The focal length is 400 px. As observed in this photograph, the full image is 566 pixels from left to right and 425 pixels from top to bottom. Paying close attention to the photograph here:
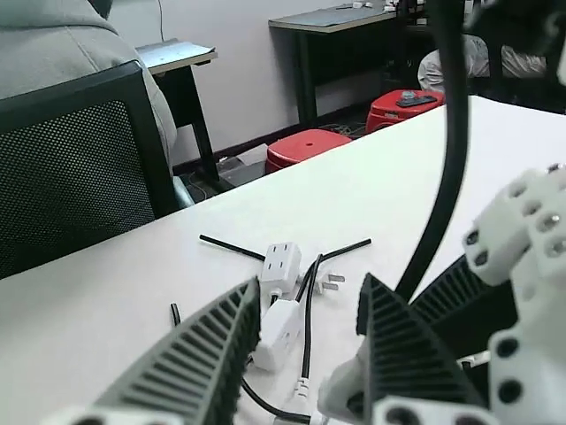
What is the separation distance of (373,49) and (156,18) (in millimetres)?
1173

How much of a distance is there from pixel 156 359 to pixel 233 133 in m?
2.14

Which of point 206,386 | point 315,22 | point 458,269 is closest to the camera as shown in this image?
point 206,386

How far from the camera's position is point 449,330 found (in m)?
0.12

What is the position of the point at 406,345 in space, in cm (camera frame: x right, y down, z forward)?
(3.0, 3.2, 9.3)

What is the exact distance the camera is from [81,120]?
0.49m

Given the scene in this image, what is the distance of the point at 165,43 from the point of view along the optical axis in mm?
1661

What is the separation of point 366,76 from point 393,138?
6.483 ft

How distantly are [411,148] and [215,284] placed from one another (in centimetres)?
29.9

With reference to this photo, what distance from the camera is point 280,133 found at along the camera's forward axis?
2.31 meters

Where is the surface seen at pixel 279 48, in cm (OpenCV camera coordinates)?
(1.9, -81.6, 206.5)

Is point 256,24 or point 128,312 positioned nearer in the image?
point 128,312

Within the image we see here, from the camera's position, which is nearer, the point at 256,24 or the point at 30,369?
the point at 30,369

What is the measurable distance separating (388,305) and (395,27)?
2141mm

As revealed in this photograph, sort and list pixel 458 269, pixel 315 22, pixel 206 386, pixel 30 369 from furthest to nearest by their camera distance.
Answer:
1. pixel 315 22
2. pixel 30 369
3. pixel 458 269
4. pixel 206 386

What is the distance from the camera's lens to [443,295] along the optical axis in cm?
11.9

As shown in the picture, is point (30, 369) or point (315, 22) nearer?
point (30, 369)

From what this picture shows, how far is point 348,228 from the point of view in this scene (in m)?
0.38

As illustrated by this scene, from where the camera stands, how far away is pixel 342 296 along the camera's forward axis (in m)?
0.32

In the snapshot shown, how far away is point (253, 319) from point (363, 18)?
1.92 metres

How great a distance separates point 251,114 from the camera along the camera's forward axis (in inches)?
85.45

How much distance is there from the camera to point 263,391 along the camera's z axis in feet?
0.86

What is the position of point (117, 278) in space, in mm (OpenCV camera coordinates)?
(-141, 63, 361)
